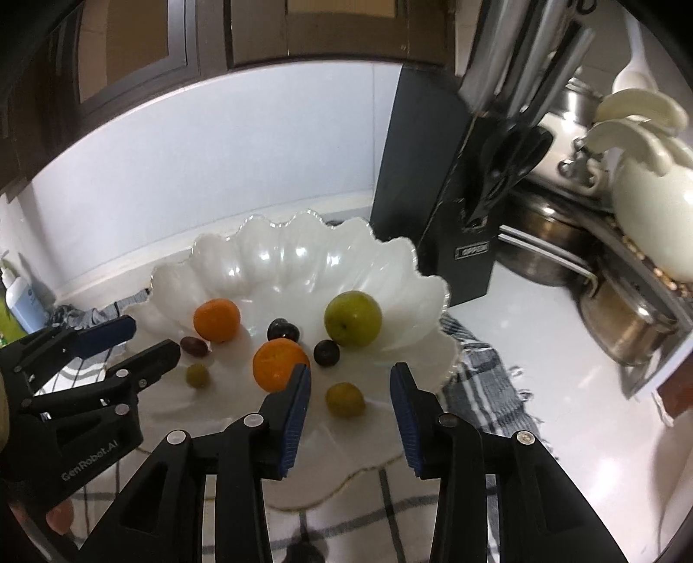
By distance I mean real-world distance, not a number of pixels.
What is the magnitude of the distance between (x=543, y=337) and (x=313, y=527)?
286 millimetres

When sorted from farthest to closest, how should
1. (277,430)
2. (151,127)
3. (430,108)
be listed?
(151,127) → (430,108) → (277,430)

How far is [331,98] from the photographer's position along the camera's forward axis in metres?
0.256

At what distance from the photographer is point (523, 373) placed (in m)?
0.211

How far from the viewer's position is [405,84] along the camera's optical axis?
17.4 centimetres

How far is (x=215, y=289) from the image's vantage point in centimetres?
27.0

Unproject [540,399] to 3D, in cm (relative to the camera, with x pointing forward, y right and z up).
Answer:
(18.8, 17.5, -9.4)

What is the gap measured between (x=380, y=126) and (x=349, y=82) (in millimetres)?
76

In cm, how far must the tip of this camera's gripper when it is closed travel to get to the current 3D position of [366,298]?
9.3

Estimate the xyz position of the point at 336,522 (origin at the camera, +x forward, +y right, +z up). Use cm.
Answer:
(13.4, -1.0, -15.2)

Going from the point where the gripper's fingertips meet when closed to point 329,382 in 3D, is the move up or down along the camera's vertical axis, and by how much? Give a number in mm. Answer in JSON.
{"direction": "down", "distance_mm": 32}

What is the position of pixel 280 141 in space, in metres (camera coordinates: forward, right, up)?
(0.276, -0.086, 0.190)

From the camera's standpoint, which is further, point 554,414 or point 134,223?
point 134,223

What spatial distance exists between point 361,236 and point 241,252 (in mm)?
136

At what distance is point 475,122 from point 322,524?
283mm

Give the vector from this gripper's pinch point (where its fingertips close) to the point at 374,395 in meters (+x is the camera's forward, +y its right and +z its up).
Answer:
(0.062, 0.016, -0.036)

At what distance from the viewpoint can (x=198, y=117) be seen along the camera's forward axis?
21.6 cm

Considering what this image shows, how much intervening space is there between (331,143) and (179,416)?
13.37 inches

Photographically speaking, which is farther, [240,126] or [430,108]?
[240,126]

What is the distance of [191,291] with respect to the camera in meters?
0.253

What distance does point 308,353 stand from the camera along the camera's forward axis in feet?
0.757

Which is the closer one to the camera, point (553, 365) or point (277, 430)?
point (277, 430)

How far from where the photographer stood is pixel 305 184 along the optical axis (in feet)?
1.072

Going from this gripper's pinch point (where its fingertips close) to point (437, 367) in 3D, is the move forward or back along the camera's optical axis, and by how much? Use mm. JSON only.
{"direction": "forward", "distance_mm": 30}

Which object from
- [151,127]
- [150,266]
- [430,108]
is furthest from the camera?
[150,266]

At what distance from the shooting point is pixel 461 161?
15.8cm

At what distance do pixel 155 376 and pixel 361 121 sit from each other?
0.343 m
